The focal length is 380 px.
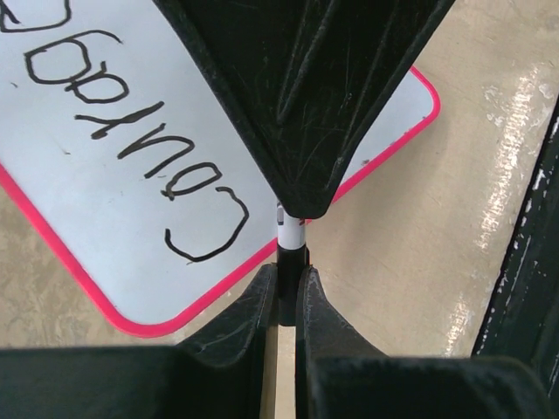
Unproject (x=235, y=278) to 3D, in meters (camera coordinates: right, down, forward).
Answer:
(-0.023, 0.037, 0.201)

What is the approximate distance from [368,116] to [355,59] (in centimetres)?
1.5

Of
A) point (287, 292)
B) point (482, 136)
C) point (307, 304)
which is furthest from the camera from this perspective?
point (482, 136)

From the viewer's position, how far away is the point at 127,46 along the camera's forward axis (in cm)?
24.4

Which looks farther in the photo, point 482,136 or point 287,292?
point 482,136

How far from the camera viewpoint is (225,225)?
212 millimetres

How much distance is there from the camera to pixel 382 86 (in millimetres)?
91

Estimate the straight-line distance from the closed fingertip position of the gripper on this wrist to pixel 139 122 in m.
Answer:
0.138

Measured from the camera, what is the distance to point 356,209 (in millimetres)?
331

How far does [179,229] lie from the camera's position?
0.675 ft

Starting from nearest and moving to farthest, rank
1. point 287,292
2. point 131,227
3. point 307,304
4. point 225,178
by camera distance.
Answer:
point 307,304, point 287,292, point 131,227, point 225,178

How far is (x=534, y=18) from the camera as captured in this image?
0.299 meters

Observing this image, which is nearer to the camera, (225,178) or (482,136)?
(225,178)

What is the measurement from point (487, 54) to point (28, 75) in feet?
1.101

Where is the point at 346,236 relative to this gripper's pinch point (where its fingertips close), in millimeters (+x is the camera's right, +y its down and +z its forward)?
(56, -2, 185)

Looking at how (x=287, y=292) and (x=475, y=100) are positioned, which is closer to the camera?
(x=287, y=292)

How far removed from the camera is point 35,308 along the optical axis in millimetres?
408

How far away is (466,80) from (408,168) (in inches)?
3.54

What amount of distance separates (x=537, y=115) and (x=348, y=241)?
0.629 ft

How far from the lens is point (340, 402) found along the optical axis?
31mm

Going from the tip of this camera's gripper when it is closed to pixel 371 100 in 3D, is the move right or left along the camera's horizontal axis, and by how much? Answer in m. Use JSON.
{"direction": "right", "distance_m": 0.019}

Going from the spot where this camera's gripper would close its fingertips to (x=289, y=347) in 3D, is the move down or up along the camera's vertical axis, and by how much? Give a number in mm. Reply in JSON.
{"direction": "down", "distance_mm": 101}

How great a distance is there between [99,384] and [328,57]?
0.080m

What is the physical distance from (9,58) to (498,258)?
0.369 metres

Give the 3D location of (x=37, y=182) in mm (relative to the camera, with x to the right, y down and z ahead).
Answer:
(-123, -14, 200)

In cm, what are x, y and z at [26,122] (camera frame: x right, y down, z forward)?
(-13.5, -4.6, 21.1)

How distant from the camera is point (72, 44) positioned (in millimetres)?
236
